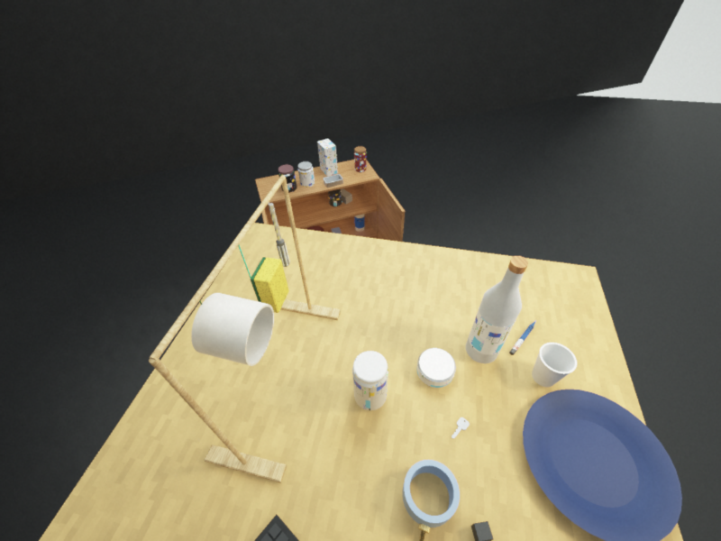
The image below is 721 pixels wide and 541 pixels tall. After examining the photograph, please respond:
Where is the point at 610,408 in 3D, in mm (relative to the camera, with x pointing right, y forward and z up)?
(519, 733, -285)

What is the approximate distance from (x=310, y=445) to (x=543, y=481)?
0.440 meters

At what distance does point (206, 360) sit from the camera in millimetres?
851

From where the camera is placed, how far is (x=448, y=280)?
39.70 inches

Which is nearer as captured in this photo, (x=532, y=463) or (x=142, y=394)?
(x=532, y=463)

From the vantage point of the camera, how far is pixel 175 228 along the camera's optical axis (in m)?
2.616

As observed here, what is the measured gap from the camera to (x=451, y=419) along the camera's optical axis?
74.2 centimetres

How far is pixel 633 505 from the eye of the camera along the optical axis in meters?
0.627

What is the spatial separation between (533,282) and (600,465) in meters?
0.469

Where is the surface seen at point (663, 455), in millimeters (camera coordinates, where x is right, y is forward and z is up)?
(572, 666, -350)

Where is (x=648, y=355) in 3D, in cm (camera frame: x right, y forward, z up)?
(148.5, 182.1, -43.9)

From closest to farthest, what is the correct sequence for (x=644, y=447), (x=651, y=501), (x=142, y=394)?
(x=651, y=501)
(x=644, y=447)
(x=142, y=394)

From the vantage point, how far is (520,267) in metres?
0.626

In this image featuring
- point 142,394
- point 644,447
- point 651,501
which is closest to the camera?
point 651,501

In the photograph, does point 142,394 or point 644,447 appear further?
point 142,394

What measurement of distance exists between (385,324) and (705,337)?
2.040 meters

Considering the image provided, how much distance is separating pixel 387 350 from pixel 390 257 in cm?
32.3

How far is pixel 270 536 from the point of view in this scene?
60.1 centimetres

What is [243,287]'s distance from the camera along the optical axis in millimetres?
1009

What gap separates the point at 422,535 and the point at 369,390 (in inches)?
9.77

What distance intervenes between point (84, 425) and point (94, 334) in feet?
1.766

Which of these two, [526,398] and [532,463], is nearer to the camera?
[532,463]

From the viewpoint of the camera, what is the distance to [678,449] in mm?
1514
